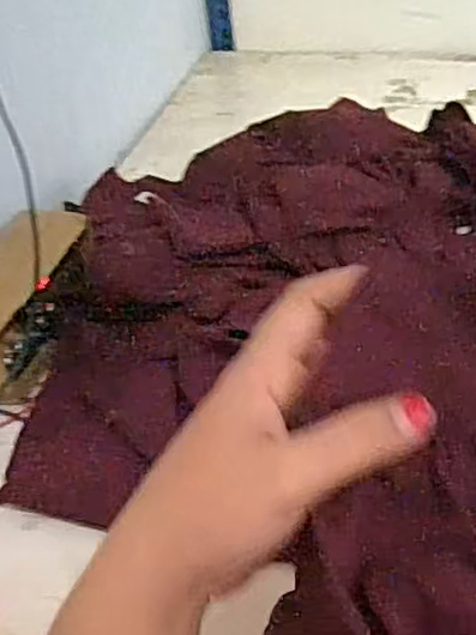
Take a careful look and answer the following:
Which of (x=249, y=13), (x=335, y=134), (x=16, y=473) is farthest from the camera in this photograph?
(x=249, y=13)

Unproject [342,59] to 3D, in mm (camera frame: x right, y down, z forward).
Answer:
(164, -382, 1157)

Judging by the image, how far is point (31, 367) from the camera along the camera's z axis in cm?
61.9

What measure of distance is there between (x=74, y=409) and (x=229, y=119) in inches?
23.44

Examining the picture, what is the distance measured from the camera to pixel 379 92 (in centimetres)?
105.4

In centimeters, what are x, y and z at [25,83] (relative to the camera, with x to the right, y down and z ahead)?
(-20.4, -22.3, 78.0)

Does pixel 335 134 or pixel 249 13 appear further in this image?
pixel 249 13

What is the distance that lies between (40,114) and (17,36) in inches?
2.82

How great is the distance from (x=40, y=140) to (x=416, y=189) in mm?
391

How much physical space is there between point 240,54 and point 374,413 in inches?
42.67

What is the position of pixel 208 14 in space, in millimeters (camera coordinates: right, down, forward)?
(-39, -459, 1221)

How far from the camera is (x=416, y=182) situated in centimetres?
76.1

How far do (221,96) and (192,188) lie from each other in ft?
1.271

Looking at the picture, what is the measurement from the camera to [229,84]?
3.722ft

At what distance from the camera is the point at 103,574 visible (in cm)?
24.3

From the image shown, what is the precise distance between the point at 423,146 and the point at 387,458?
61.8 centimetres

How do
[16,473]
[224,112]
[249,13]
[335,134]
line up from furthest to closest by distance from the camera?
1. [249,13]
2. [224,112]
3. [335,134]
4. [16,473]

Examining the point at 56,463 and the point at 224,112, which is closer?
the point at 56,463

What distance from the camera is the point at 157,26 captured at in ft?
3.514

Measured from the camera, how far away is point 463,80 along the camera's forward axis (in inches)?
41.47

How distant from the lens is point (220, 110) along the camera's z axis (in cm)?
107.1

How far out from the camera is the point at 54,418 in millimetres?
573

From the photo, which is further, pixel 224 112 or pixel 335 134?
pixel 224 112
